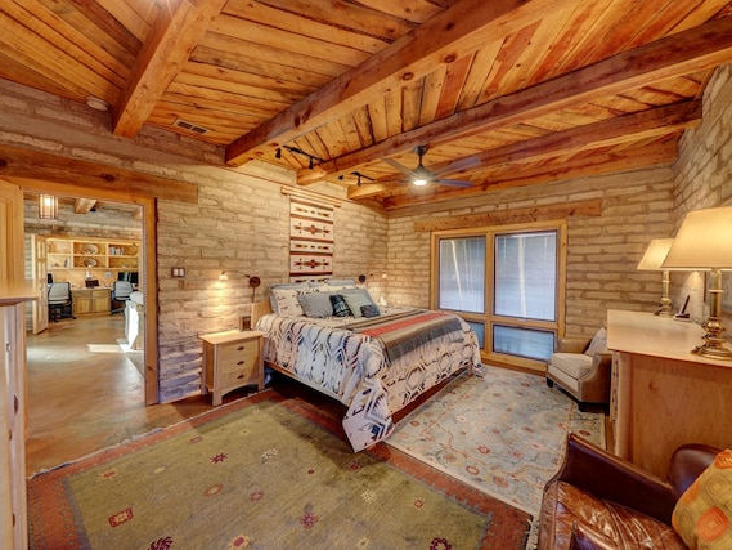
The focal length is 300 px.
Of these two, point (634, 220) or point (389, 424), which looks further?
point (634, 220)

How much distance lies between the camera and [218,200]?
11.2 ft

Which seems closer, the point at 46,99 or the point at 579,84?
the point at 579,84

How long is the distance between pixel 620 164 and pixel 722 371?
291cm

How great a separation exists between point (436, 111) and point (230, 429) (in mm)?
3164

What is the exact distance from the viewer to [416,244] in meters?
5.13

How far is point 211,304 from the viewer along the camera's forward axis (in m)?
3.40

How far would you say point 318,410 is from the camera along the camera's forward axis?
2.89 meters

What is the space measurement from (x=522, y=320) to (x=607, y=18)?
11.1ft

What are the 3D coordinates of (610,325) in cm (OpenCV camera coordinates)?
(171, 35, 196)

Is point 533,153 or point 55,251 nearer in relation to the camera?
point 533,153

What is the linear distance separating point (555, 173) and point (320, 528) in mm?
4206

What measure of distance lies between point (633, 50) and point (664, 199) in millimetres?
2170

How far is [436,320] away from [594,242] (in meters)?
2.11

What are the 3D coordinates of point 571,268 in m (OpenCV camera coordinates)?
(2.58, -0.08, 3.54)

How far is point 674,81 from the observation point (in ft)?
6.18

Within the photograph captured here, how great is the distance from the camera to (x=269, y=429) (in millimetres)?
2560

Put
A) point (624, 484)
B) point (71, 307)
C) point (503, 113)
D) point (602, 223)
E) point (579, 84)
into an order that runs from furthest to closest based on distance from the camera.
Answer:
1. point (71, 307)
2. point (602, 223)
3. point (503, 113)
4. point (579, 84)
5. point (624, 484)

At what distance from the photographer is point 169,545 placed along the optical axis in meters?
1.54

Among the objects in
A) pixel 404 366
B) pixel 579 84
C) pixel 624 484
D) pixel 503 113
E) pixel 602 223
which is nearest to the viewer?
pixel 624 484

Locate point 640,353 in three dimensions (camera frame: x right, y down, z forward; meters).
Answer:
(1.26, 0.36, 1.28)

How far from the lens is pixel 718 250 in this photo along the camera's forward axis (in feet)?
3.69

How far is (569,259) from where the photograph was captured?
3552 mm
